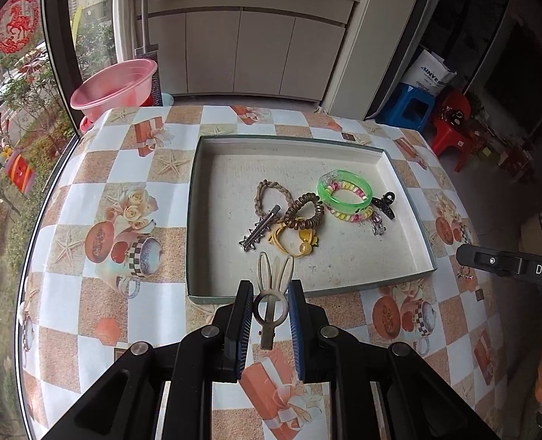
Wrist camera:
- Which of these is closer to the viewer: the spot at pixel x=168, y=364 or the bunny clip at pixel x=273, y=294?
[A] the spot at pixel x=168, y=364 [B] the bunny clip at pixel x=273, y=294
- A
- Where along the depth axis is the spot at pixel x=461, y=273, counting from the camera?
[A] 581 millimeters [B] 1239 millimeters [C] 128 millimeters [D] 272 millimeters
- D
- Does the gap between the lens and the spot at pixel x=359, y=311 exceed 400 millimeters?
[A] Yes [B] No
- B
